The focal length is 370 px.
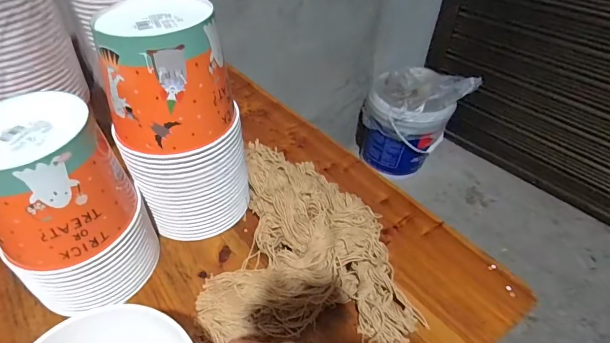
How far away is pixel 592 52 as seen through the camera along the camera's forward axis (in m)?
1.403

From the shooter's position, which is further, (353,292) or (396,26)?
(396,26)

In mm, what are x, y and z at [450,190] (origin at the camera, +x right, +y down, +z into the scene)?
(601, 83, 1665)

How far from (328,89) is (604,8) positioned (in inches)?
34.85

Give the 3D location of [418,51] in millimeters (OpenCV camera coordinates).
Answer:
(468, -505, 1670)

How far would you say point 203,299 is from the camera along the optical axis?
0.443 metres

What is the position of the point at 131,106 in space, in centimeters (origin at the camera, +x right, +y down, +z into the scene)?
(-18.9, -7.0, 38.3)

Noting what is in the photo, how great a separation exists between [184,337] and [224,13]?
93.7 centimetres

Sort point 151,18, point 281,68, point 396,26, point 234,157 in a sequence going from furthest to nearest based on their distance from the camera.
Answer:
point 396,26, point 281,68, point 234,157, point 151,18

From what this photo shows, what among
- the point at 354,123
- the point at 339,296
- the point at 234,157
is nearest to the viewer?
the point at 339,296

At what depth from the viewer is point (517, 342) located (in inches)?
45.66

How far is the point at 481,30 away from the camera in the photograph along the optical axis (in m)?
1.611

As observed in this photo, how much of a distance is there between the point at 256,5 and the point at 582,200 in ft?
4.534

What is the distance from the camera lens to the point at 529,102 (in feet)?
5.321

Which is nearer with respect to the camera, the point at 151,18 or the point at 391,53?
the point at 151,18

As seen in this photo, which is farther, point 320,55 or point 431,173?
point 431,173

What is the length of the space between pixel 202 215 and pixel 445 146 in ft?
4.555

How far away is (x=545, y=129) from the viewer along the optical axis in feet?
5.254

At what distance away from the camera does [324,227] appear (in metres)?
0.470

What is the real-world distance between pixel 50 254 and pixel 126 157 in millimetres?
155

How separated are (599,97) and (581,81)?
0.082 meters

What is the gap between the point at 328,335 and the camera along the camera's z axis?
17.32 inches

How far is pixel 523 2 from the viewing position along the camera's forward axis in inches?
57.77
